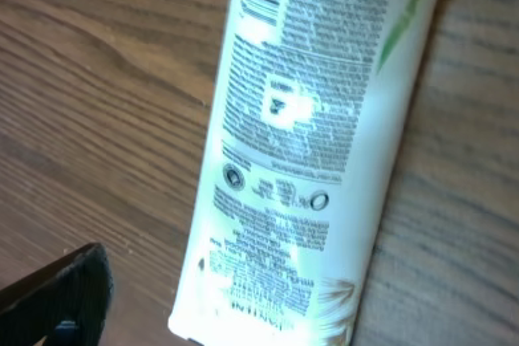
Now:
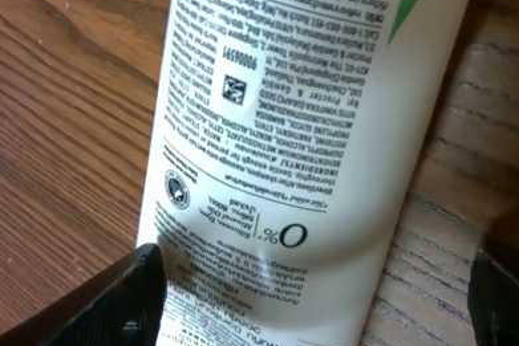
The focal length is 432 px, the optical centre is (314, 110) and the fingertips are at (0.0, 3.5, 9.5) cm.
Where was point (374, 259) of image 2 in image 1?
[373, 216]
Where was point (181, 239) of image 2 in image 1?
[237, 212]
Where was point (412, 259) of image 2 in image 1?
[399, 216]
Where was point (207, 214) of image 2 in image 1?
[258, 192]
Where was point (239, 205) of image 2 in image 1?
[282, 183]
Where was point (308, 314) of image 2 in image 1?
[330, 257]
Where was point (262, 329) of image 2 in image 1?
[298, 271]
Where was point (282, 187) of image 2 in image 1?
[311, 170]
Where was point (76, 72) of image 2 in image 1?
[122, 91]
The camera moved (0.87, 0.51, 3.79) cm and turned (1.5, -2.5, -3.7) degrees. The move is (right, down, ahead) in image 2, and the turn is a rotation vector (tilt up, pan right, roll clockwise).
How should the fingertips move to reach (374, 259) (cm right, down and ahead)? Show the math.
Match in image 1: (373, 216)
Lens distortion: small
With the camera's turn undone = (373, 216) rotated by (-1.5, 2.5, 3.7) degrees = (385, 233)
Parallax in y = 233 - 259 = -26 px
Pixels from centre = 233 - 110 = 123 px
Depth = (focal length × move down - pixels from centre × move ahead) / parallax = (432 × 0.51 - 123 × 3.79) / (-26) = (220.32 - 466.17) / (-26) = -245.85 / (-26) = 9.5 cm
Right of the camera = (x - centre x) × depth / focal length = (374 - 314) × 9.5 / 432 = 1.3 cm
Down from the camera = (y - centre y) × depth / focal length = (259 - 110) × 9.5 / 432 = 3.3 cm
Offset = (right, down, depth) - fingertips = (1.3, 3.3, 9.5) - (0.0, 3.5, 9.5) = (1.3, -0.2, 0.0) cm
Between the fingers? yes
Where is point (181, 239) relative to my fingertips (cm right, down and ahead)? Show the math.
Match in image 1: (237, 212)
Lens distortion: small
With the camera's turn undone = (237, 212) rotated by (-1.5, 2.5, 3.7) degrees = (249, 219)
Parallax in x = 249 - 181 = 68 px
Pixels from centre = 249 - 314 = -65 px
Depth = (focal length × move right - pixels from centre × move ahead) / parallax = (432 × 0.87 - (-65) × 3.79) / 68 = (375.84 - (-246.35)) / 68 = 622.19 / 68 = 9.1 cm
Right of the camera = (x - centre x) × depth / focal length = (181 - 314) × 9.1 / 432 = -2.8 cm
Down from the camera = (y - centre y) × depth / focal length = (239 - 110) × 9.1 / 432 = 2.7 cm
Offset = (right, down, depth) - fingertips = (-2.8, 2.7, 9.1) - (0.0, 3.5, 9.5) = (-2.8, -0.8, -0.4) cm
Between the fingers? maybe
